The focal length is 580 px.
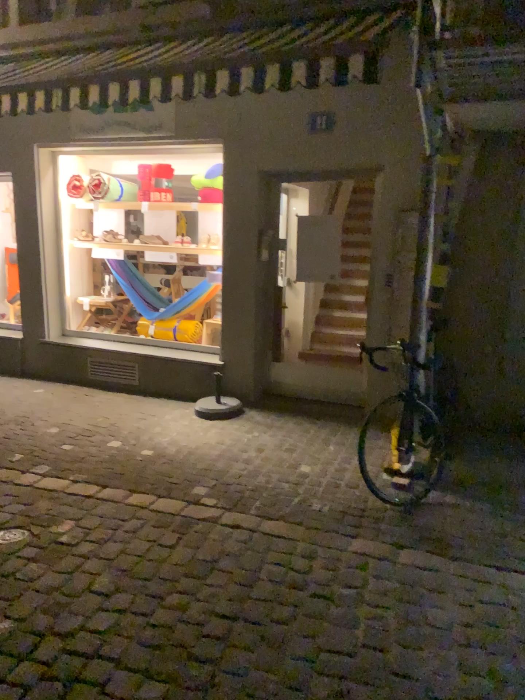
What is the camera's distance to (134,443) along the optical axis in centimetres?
447

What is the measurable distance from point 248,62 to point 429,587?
10.4ft

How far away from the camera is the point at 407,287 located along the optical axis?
4551 mm

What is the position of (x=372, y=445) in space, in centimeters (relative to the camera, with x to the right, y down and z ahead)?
(82, 77, 431)

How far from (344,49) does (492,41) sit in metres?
0.79

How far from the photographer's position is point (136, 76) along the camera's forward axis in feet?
12.9

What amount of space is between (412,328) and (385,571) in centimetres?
207

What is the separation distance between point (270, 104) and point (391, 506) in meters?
3.33

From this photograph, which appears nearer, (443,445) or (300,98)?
(443,445)

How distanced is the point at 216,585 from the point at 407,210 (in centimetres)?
309

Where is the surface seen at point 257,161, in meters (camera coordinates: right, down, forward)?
(-0.04, -1.55, 4.97)

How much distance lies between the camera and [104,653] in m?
2.29

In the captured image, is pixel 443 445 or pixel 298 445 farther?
pixel 298 445

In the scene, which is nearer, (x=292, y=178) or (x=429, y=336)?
(x=429, y=336)

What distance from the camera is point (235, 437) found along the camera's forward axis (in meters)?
4.56

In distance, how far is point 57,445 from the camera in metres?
4.42

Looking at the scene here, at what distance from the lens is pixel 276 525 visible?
130 inches

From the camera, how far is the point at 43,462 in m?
4.13

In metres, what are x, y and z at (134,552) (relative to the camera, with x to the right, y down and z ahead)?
(-0.66, 1.09, 3.01)

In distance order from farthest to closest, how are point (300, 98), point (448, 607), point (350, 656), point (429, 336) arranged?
point (300, 98) → point (429, 336) → point (448, 607) → point (350, 656)

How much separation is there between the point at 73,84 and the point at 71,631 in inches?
137

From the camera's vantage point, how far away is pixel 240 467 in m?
4.04

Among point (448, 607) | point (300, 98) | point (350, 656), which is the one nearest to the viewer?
point (350, 656)
